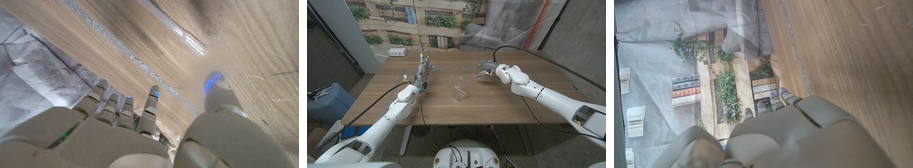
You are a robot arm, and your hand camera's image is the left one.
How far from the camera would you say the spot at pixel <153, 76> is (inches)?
Roughly 12.2 inches
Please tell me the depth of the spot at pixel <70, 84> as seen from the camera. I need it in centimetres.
Roughly 43.2 centimetres
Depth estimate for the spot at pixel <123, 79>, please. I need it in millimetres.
Roughly 406 millimetres
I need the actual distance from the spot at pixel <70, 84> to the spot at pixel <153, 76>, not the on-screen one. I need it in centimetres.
Roughly 30.8 centimetres
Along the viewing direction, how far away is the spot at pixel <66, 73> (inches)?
Roughly 16.9 inches
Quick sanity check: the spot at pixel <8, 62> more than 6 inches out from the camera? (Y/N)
Y
